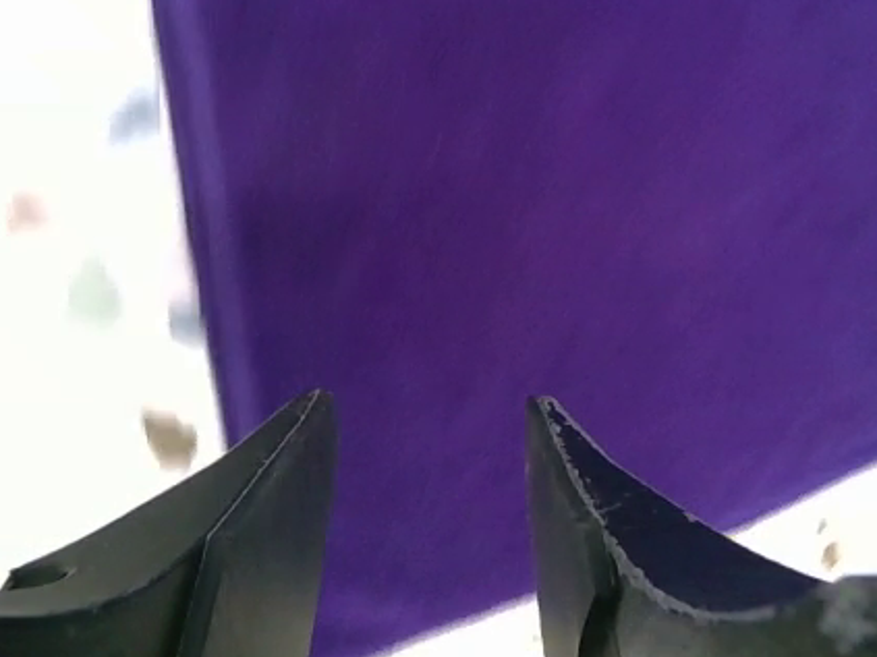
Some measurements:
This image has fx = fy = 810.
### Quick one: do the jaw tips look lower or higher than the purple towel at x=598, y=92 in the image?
Lower.

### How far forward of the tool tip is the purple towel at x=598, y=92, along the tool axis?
97 millimeters.

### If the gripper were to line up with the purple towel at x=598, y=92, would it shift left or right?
Right.

